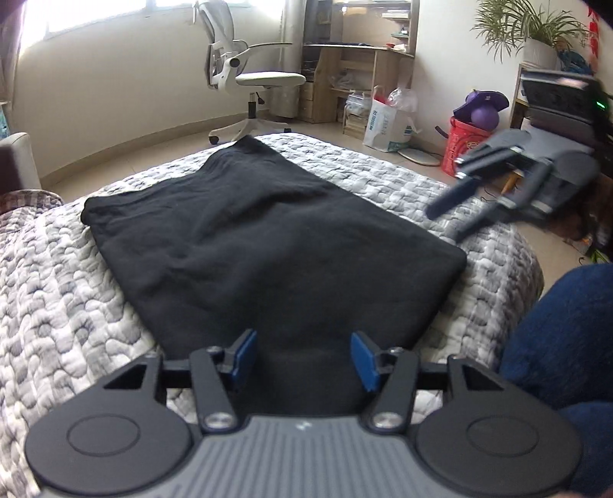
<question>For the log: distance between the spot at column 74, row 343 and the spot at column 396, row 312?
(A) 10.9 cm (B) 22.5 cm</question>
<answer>B</answer>
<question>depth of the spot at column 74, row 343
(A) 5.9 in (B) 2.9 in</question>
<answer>A</answer>
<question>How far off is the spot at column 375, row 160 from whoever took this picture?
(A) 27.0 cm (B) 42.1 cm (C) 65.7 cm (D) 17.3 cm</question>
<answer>B</answer>
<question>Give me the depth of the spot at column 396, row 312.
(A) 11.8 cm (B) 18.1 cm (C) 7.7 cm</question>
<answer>B</answer>
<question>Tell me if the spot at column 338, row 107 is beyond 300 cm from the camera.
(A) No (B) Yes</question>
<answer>A</answer>
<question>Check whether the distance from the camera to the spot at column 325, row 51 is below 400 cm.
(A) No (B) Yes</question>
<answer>B</answer>
